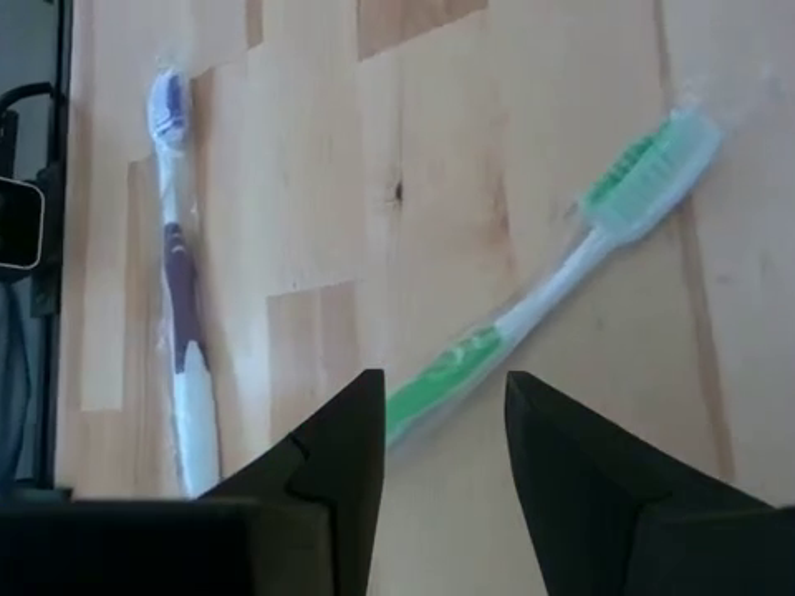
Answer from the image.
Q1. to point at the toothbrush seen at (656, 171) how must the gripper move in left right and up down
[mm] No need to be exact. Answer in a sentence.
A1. The offset is 46 mm to the right and 41 mm up.

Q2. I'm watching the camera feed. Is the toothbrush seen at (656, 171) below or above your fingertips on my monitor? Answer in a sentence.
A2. In the photo, the toothbrush seen at (656, 171) is above the fingertips.

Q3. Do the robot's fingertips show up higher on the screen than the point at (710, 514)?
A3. Yes.

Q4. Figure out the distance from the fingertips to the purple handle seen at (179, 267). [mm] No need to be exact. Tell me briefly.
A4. 136 mm, roughly.

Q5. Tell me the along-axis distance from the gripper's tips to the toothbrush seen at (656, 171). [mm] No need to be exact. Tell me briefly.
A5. Still 23 mm.

